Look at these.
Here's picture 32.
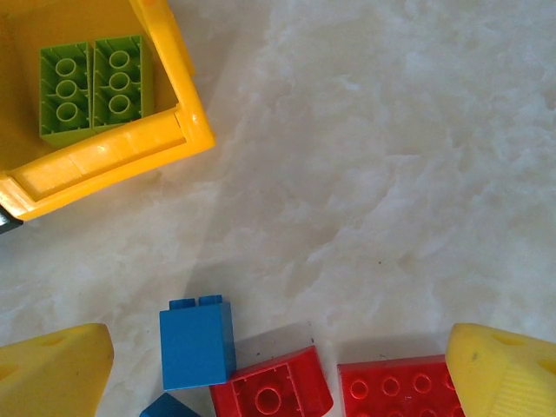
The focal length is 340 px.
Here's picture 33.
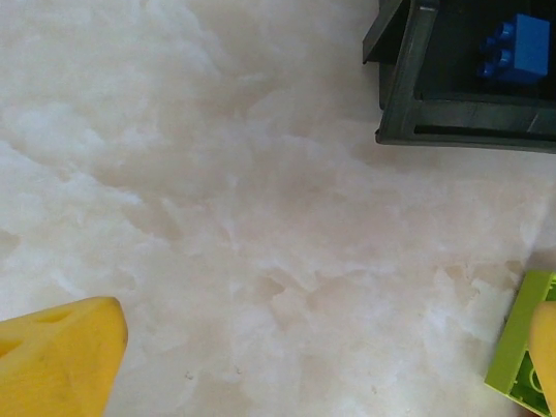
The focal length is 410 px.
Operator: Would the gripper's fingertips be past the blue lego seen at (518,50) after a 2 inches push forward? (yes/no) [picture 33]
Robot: no
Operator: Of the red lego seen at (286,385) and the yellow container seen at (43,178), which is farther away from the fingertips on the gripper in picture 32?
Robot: the yellow container
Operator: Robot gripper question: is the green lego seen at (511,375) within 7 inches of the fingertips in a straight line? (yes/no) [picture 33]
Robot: yes
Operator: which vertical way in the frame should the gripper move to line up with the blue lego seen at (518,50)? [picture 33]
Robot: up
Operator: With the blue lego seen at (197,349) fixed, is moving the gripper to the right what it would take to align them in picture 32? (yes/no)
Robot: no
